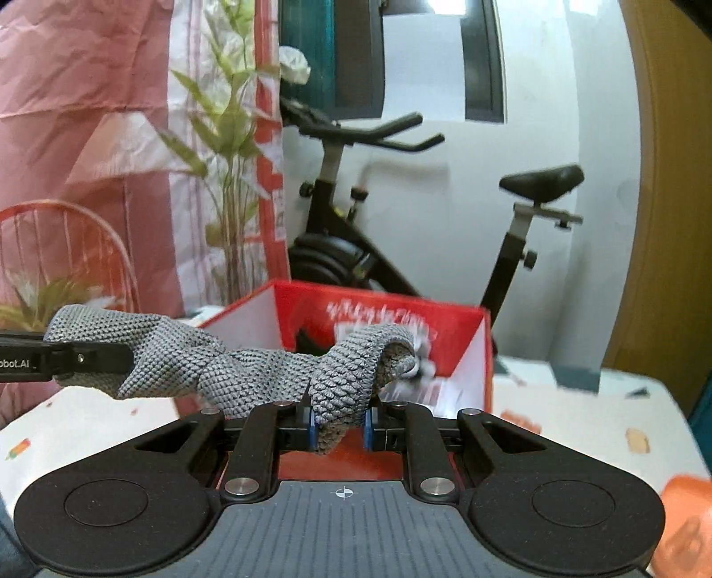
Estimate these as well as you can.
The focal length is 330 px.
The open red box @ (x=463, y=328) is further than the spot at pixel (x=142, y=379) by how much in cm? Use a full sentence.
The extra depth of the open red box @ (x=463, y=328) over the spot at pixel (x=142, y=379) is 24.6 cm.
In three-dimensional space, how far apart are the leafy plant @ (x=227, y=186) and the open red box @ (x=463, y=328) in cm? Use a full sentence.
The direct distance between the leafy plant @ (x=227, y=186) and the open red box @ (x=463, y=328) works out to 61.0 cm.
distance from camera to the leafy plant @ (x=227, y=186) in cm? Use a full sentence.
The leafy plant @ (x=227, y=186) is at a depth of 71.0 cm.
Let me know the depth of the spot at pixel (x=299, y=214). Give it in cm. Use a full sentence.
The range from the camera to the spot at pixel (x=299, y=214) is 112.2 cm.
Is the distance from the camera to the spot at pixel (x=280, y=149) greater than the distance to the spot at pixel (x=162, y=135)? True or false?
True
